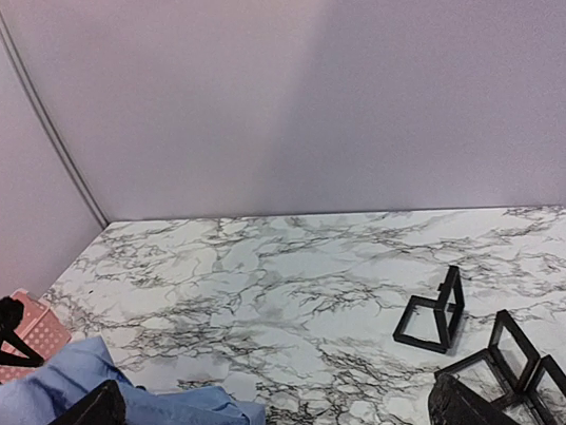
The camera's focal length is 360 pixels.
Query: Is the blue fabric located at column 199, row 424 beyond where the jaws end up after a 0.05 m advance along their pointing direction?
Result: yes
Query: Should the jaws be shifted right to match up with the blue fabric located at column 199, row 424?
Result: no
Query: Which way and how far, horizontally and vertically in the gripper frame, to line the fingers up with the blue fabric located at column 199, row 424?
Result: 0.064 m left / 0.192 m down
